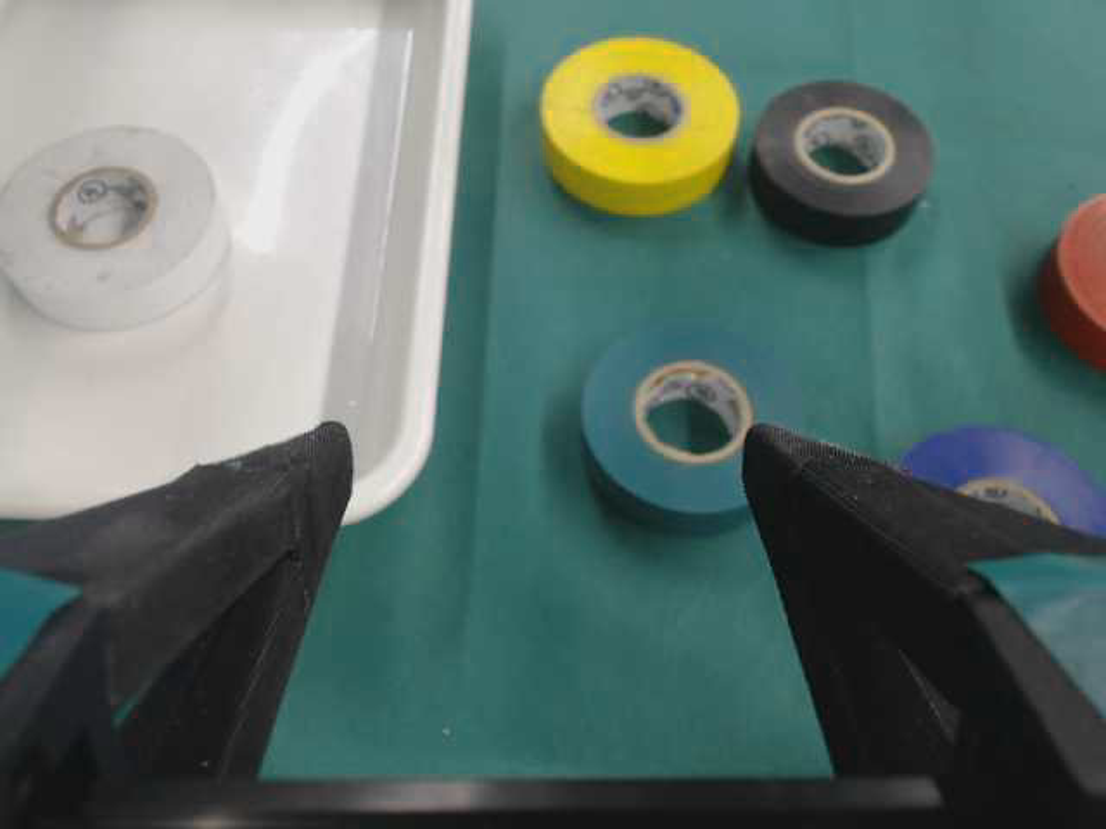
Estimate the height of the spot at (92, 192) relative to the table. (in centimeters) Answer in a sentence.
It's 1.9 cm up.
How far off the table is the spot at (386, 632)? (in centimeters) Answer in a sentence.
Its height is 0.0 cm.
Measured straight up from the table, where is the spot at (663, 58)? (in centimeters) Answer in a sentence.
It's 1.8 cm up.
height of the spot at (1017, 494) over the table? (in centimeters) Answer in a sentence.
Its height is 1.9 cm.
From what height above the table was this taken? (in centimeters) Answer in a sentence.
The camera is at 32.0 cm.
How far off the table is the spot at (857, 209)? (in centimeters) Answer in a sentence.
It's 1.8 cm up.
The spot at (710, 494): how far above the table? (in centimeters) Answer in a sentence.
It's 1.9 cm up.
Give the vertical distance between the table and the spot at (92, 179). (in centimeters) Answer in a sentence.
It's 2.2 cm up.
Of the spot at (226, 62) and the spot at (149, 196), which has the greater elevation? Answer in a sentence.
The spot at (149, 196) is higher.
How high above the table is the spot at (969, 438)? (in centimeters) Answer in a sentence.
It's 1.9 cm up.
